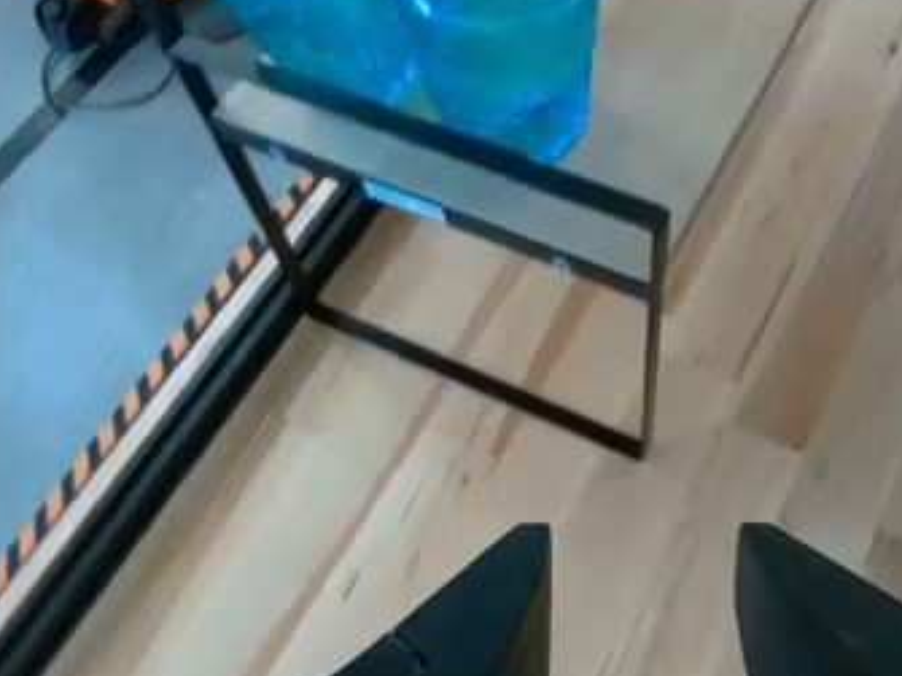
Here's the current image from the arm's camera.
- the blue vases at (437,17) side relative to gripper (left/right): Left
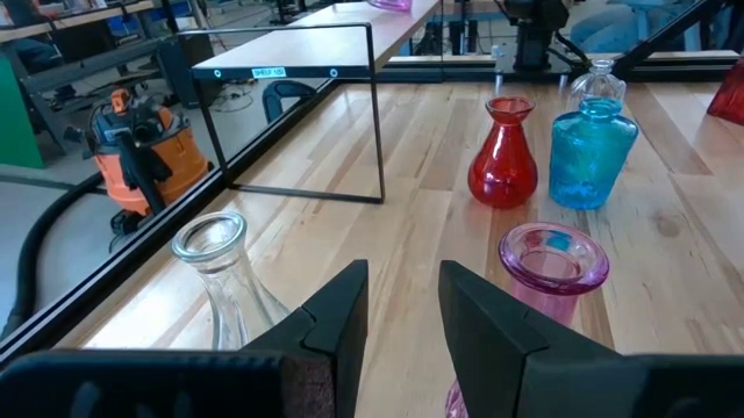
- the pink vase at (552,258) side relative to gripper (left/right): Right
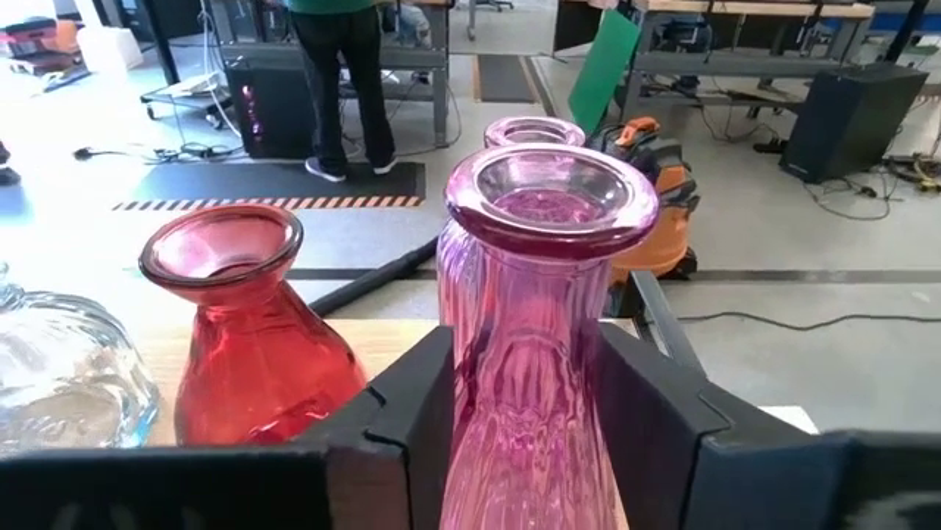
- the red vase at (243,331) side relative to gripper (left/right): Left
